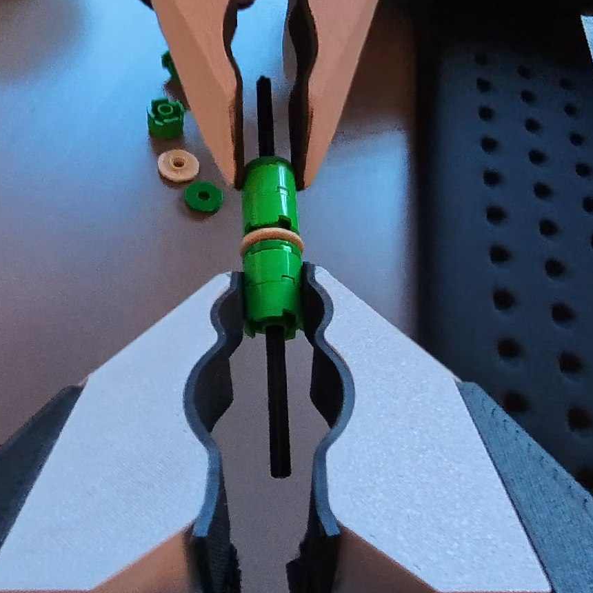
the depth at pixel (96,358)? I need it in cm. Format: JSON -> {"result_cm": 18.8}
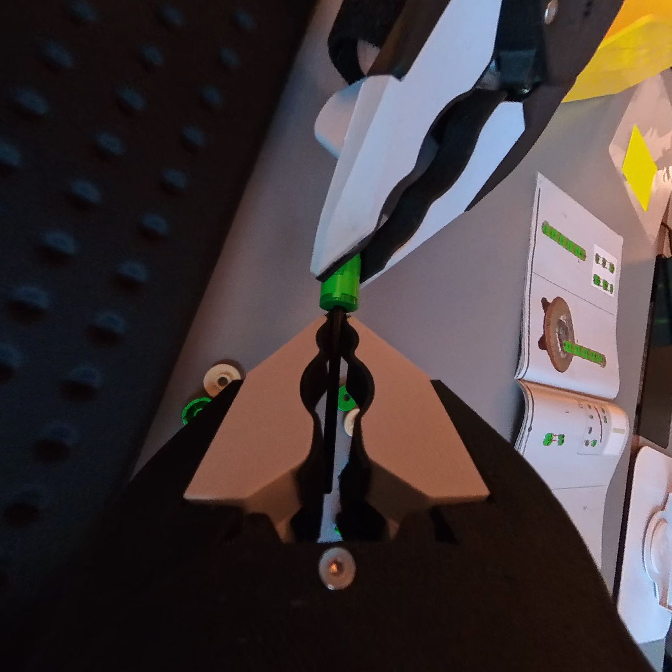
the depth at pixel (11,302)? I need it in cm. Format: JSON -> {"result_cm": 11.0}
